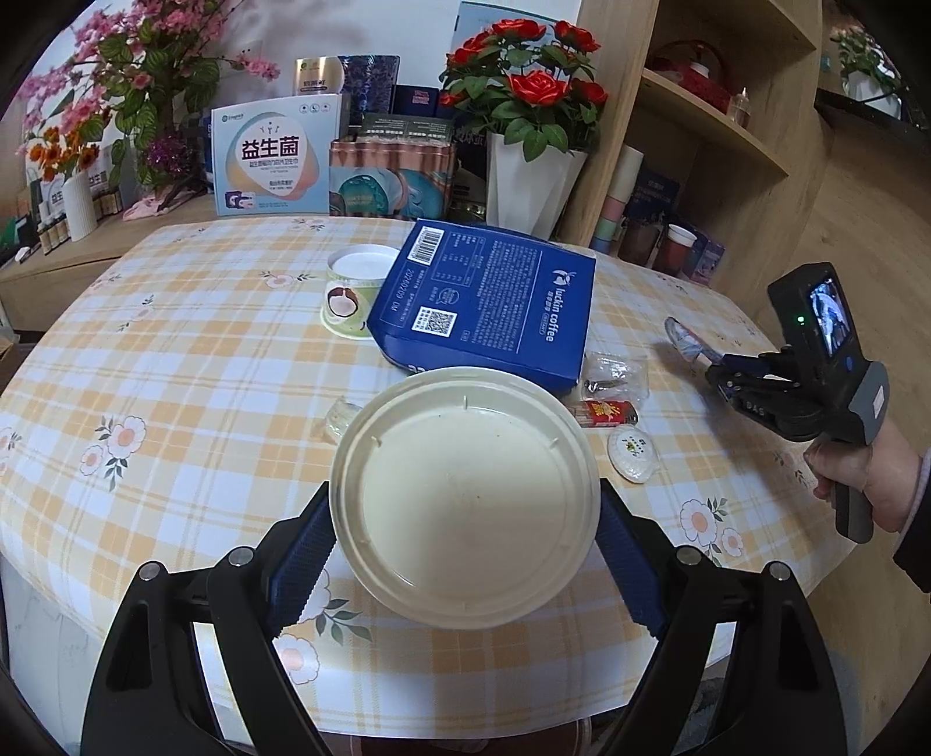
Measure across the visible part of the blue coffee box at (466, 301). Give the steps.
True size: about 15.0 cm
Edge pixels: (381, 288), (588, 320)
Apparent size = sqrt((588 - 381)^2 + (320 - 288)^2) = 209 px
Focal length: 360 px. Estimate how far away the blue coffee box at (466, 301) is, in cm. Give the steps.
Distance = focal length * true size / apparent size = 360 * 15.0 / 209 = 25.8 cm
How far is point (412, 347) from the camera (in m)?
0.239
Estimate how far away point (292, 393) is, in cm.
23.4
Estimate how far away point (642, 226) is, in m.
0.610
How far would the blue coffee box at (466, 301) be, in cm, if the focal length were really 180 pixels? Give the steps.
Distance = focal length * true size / apparent size = 180 * 15.0 / 209 = 12.9 cm
